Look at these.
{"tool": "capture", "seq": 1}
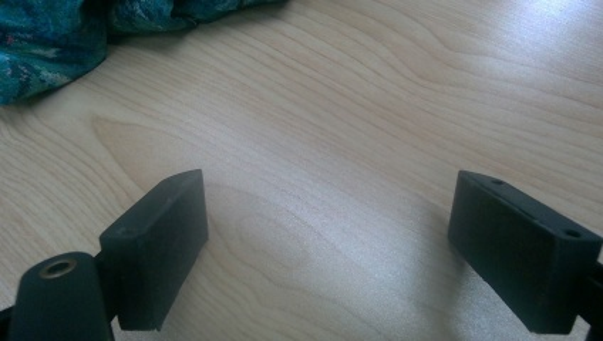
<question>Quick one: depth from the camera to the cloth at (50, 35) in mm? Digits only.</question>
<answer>119</answer>
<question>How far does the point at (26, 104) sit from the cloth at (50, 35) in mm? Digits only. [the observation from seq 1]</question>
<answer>31</answer>
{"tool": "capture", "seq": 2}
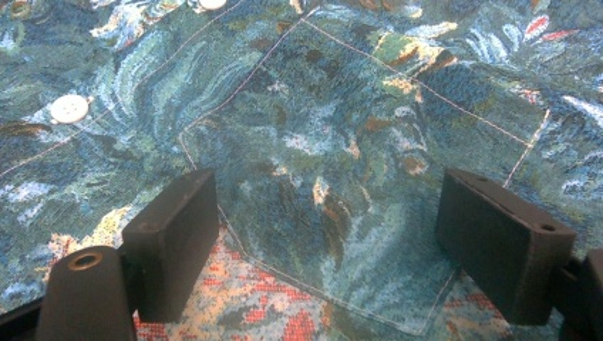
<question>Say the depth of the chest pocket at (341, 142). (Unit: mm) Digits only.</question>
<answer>119</answer>
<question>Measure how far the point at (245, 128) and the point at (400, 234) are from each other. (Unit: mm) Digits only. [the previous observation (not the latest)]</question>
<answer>70</answer>
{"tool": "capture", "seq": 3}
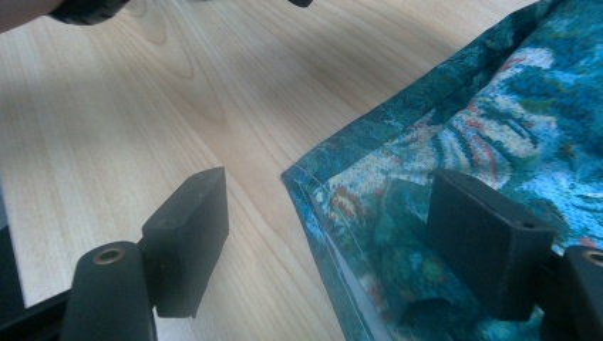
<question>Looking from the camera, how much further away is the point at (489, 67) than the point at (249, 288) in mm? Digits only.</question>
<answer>37</answer>
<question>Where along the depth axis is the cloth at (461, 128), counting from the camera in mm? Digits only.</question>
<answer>123</answer>
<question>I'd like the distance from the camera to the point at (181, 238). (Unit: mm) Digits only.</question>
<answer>67</answer>
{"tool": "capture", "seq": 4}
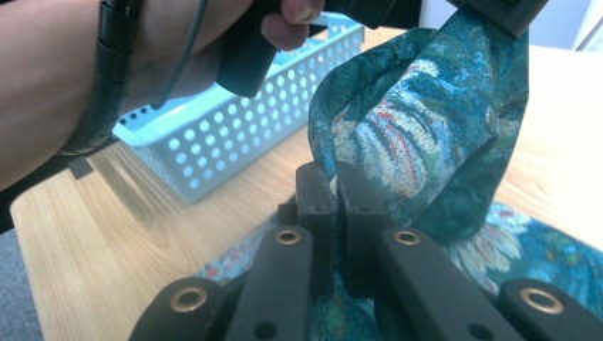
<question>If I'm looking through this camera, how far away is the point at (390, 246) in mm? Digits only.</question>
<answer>66</answer>
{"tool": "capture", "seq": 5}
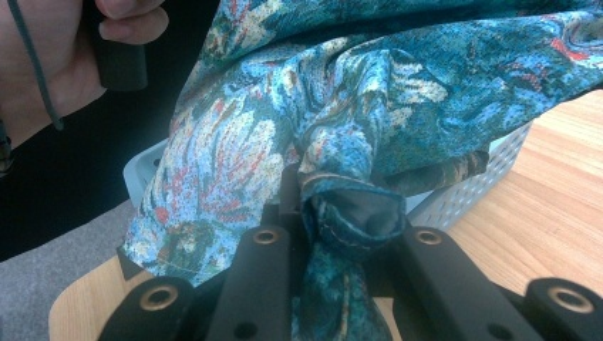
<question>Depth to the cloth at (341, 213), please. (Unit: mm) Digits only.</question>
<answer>75</answer>
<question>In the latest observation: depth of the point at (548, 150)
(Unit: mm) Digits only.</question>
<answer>291</answer>
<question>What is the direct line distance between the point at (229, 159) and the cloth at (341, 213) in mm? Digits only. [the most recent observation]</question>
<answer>61</answer>
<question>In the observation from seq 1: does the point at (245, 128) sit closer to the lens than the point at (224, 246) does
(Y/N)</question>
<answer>N.</answer>
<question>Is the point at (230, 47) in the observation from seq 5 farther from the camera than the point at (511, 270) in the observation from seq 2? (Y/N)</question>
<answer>Y.</answer>
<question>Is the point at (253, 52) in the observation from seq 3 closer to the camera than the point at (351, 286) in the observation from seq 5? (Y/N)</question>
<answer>N.</answer>
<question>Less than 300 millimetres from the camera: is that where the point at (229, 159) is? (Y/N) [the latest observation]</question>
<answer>Y.</answer>
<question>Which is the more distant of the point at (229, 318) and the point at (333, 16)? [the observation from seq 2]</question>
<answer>point at (333, 16)</answer>
